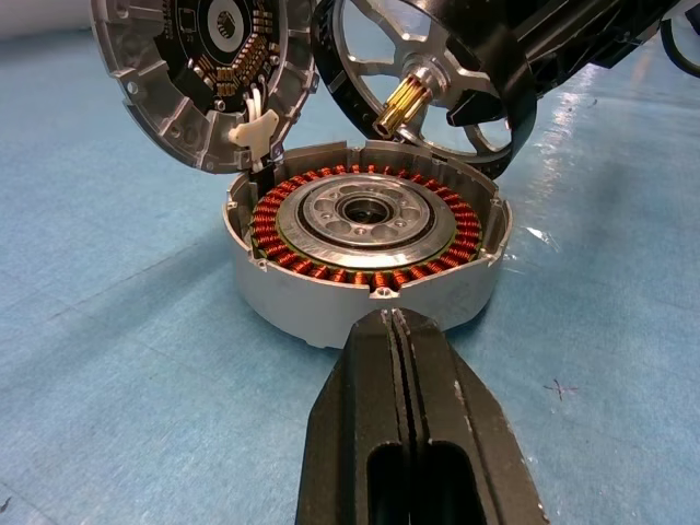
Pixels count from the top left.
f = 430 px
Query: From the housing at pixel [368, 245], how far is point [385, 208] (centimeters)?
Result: About 2.5 cm apart.
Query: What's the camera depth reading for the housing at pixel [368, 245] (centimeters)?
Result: Its depth is about 13.5 cm.
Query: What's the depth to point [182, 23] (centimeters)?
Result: Depth: 11.6 cm.
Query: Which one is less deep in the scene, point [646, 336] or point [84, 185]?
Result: It's point [646, 336].
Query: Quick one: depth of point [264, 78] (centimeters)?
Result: About 14.7 cm from the camera.
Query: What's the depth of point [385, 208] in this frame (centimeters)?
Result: Roughly 15.4 cm.
